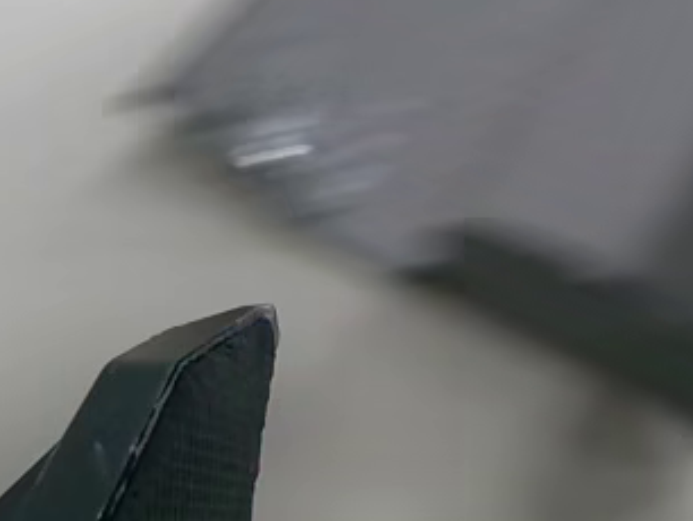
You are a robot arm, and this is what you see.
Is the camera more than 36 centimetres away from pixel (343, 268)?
nope
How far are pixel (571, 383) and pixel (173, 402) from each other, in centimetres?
8.3 centimetres
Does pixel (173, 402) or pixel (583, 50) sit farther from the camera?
pixel (583, 50)
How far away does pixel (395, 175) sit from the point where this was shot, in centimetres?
17.4 centimetres
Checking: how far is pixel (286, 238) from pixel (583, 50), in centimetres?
7.2 centimetres
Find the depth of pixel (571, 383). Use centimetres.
14.0 centimetres
